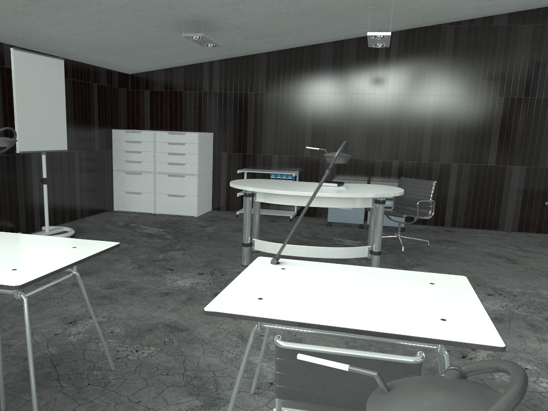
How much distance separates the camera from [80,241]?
2341 millimetres

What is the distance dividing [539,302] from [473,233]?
2.62m

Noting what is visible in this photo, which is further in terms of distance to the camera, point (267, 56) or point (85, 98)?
point (267, 56)

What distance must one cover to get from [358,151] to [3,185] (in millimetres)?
4343

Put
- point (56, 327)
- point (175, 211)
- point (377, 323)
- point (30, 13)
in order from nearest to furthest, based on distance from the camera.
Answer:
point (377, 323) → point (56, 327) → point (30, 13) → point (175, 211)

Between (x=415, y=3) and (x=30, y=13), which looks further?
(x=415, y=3)

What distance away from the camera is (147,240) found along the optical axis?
17.0 feet

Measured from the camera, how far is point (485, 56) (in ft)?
20.0

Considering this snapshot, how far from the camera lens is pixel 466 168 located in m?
6.34

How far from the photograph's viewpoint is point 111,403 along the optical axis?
7.02ft

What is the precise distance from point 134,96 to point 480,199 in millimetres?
5195

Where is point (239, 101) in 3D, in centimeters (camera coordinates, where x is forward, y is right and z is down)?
(686, -50, -150)

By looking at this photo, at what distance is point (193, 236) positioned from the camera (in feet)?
17.8

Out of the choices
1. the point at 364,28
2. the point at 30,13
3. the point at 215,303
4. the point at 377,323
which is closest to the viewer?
the point at 377,323

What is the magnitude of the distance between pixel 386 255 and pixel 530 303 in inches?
60.3

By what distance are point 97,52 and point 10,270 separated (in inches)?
173

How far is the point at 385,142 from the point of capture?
256 inches

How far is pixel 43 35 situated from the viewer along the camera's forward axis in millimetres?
4644

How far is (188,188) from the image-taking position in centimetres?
658

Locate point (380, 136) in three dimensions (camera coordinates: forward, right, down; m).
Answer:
(6.51, 1.46, -0.94)

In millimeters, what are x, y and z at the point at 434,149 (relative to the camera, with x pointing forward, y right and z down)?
(6386, 2164, -753)

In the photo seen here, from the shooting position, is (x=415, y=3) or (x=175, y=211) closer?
(x=415, y=3)

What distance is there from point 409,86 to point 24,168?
4814mm
